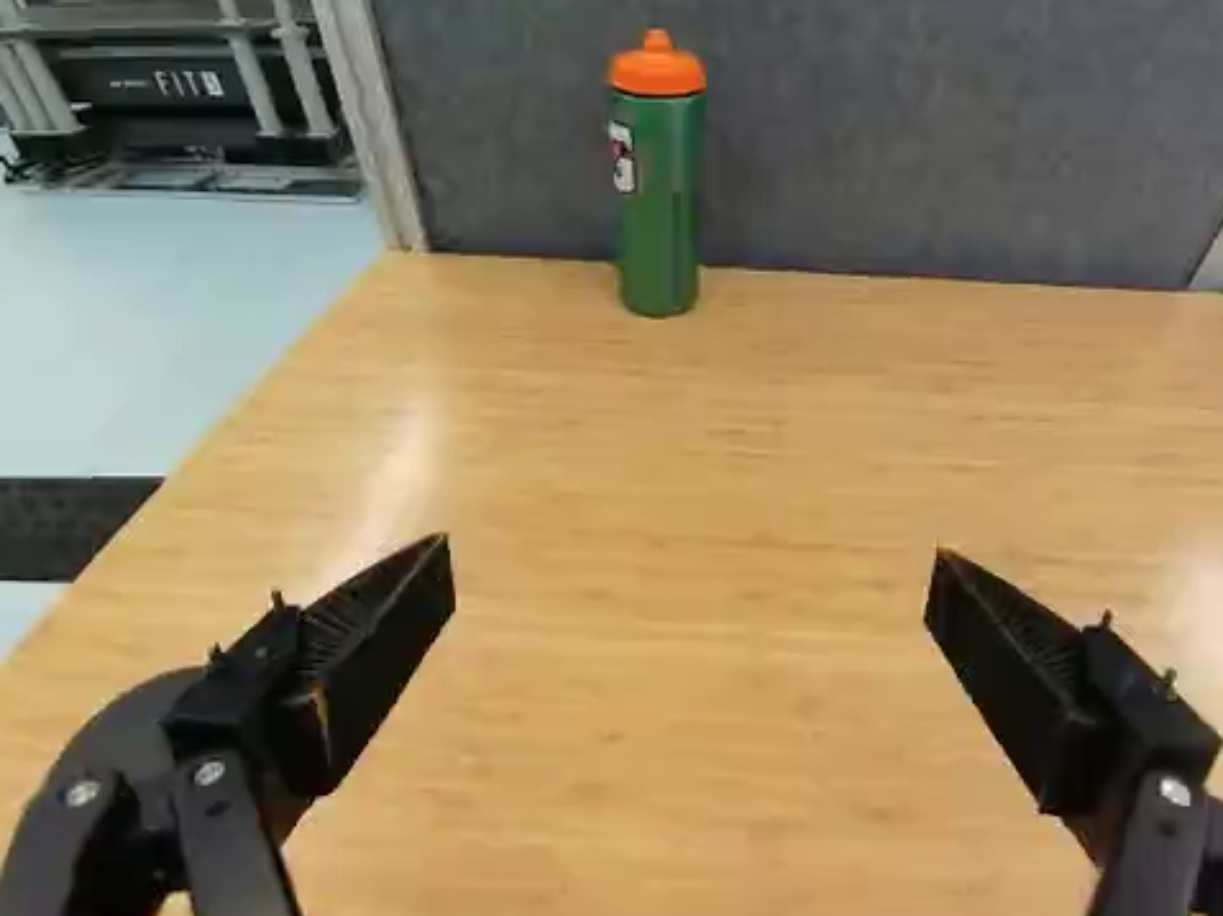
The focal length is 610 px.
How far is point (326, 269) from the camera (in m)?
2.054
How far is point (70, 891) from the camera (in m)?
0.083
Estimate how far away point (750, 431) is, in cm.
44.8
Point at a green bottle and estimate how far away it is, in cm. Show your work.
Location: (656, 205)
Opposite edges: (615, 172), (697, 172)
Span in the image = 697 − 615 = 82 px
Physical span ≈ 6.5 cm
Depth = focal length × physical span ÷ span in the image = 610 × 6.5 ÷ 82 = 48.4 cm
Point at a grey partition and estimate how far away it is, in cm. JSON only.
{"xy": [922, 39], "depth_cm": 52.3}
